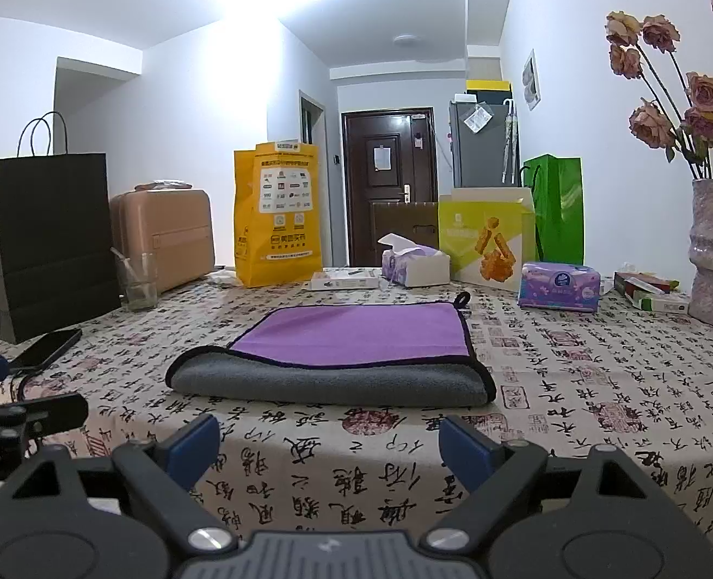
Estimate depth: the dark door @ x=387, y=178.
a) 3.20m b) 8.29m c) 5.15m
c
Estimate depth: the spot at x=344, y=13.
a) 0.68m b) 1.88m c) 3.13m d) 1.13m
c
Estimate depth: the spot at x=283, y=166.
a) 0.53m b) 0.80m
b
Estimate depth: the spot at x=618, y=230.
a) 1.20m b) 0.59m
a
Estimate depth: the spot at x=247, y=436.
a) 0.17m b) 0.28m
b
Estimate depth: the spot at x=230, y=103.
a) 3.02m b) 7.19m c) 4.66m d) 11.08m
a
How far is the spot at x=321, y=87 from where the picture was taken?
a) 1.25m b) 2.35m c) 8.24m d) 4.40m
d
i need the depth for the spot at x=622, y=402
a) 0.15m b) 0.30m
b
